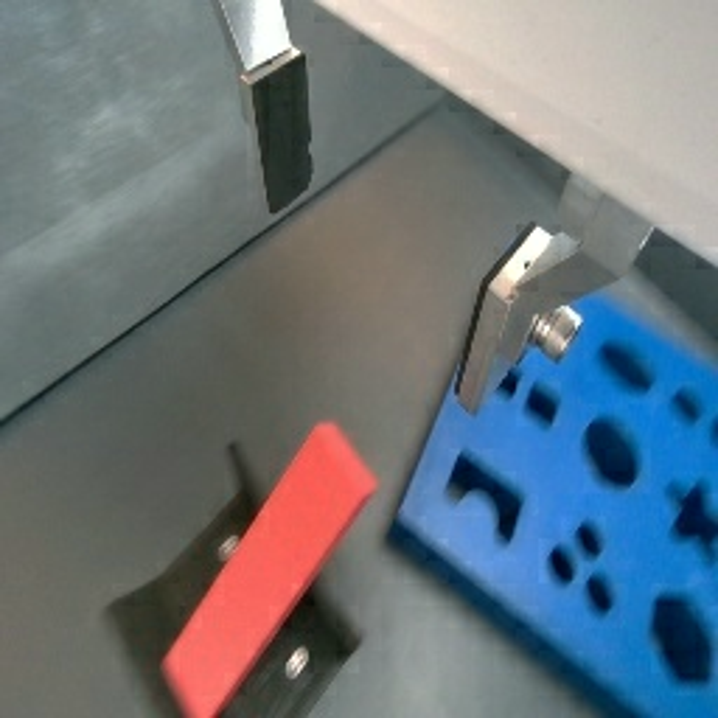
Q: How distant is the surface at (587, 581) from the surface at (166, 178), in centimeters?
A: 41.0 cm
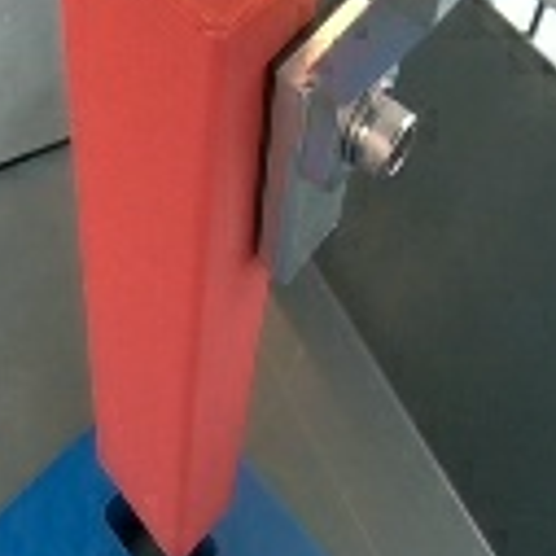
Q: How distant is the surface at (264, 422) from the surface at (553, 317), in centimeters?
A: 14.5 cm
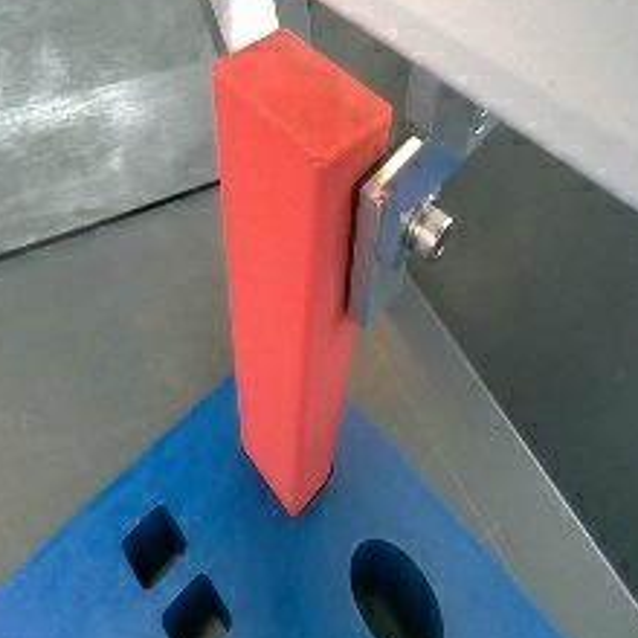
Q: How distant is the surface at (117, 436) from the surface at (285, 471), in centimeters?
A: 14.2 cm
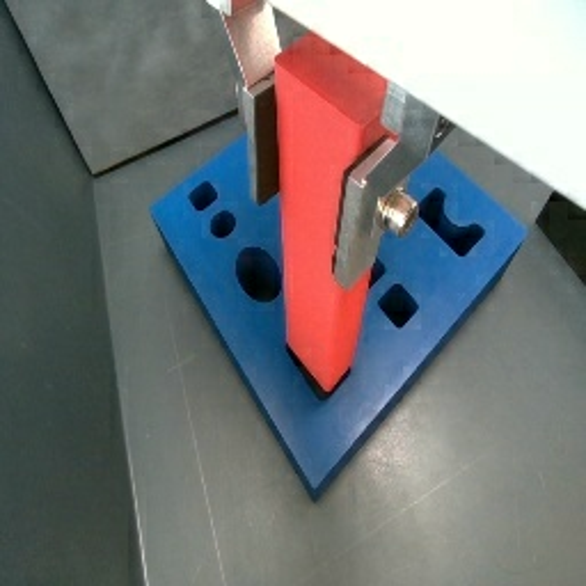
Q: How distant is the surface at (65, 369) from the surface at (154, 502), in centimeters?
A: 10.0 cm
